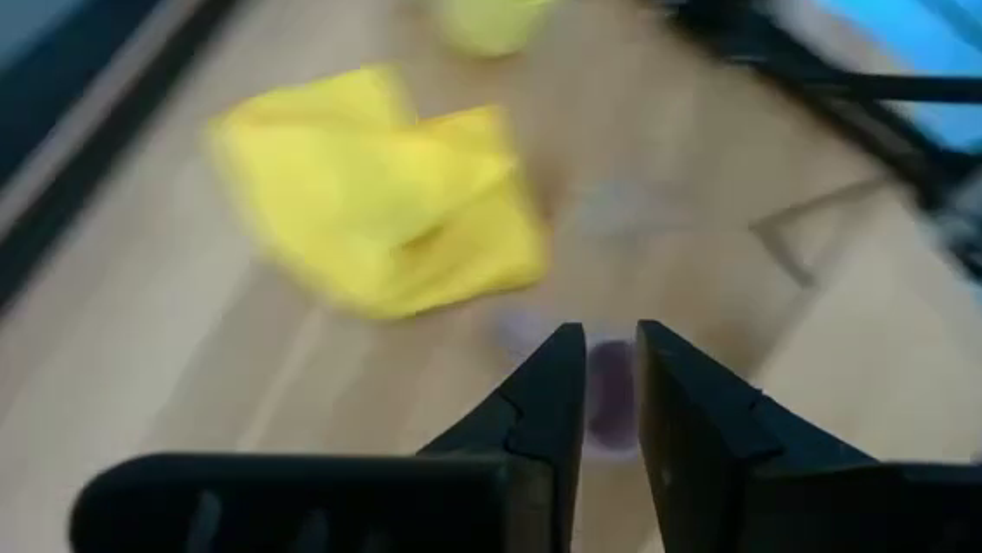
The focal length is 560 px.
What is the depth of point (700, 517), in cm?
7.0
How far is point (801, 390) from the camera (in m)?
0.37
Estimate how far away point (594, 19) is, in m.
0.56
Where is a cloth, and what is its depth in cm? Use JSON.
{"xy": [383, 201], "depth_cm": 39.9}
